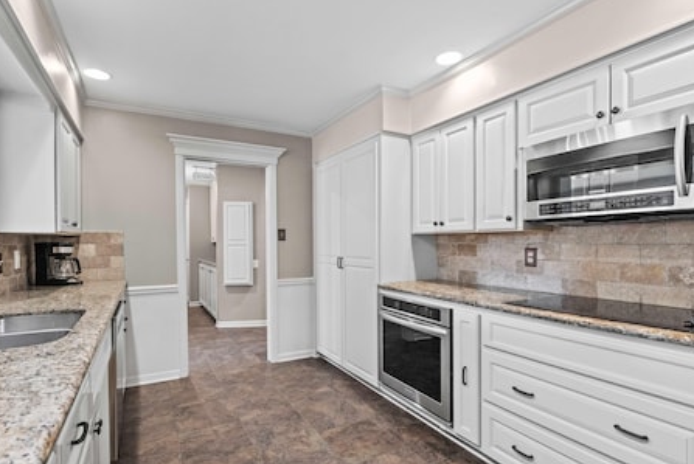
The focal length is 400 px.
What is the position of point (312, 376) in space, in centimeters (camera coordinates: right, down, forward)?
(-33, 133, 370)

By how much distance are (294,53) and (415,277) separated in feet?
6.32

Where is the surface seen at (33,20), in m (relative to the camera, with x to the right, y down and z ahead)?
(-1.42, -0.96, 1.72)

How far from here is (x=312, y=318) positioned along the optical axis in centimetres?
435

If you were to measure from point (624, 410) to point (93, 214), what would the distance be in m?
3.78

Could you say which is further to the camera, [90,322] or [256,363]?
[256,363]

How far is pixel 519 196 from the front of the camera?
2.41m

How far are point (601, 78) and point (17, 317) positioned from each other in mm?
3056

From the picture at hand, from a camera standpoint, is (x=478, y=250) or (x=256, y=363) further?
(x=256, y=363)

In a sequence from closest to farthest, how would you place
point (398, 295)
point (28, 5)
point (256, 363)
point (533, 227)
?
point (28, 5)
point (533, 227)
point (398, 295)
point (256, 363)

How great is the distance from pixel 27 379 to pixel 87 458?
457 mm

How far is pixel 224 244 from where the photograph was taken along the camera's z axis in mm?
5625

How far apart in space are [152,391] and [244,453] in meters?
1.37

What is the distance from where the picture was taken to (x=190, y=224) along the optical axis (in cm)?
692

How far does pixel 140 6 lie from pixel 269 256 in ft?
8.49

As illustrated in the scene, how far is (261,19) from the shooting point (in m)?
2.18

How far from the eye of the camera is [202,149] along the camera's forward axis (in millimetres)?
3751

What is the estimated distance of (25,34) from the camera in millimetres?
1589

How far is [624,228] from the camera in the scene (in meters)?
2.21

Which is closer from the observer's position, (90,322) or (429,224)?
(90,322)

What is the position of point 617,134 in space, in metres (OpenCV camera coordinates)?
(1.26, -0.46, 1.93)

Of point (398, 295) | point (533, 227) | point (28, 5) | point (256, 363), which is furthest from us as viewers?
point (256, 363)

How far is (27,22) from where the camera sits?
1.61m
